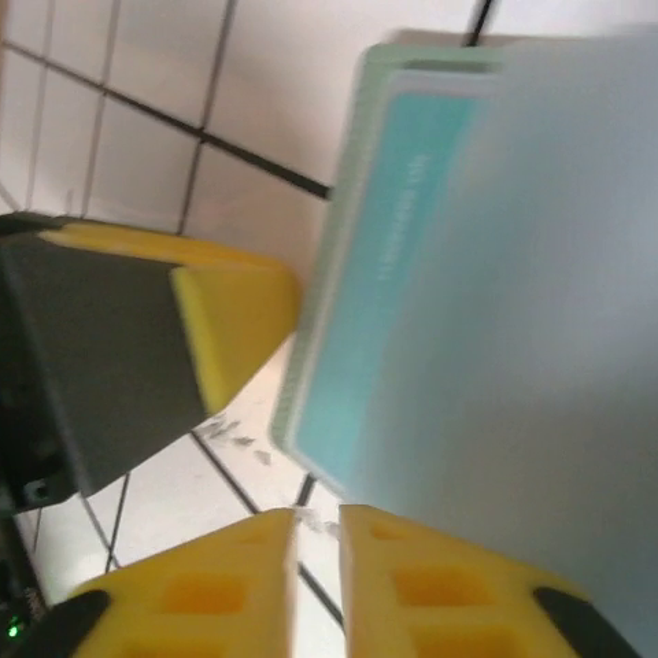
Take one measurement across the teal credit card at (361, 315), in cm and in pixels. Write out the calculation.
Actual size ≈ 10.1 cm
Opposite edges: (310, 465), (439, 91)
Size in the image = √((439 - 310)² + (465 - 91)²) = 396 px
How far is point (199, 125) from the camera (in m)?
0.193
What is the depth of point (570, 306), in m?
0.098
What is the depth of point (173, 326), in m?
0.117
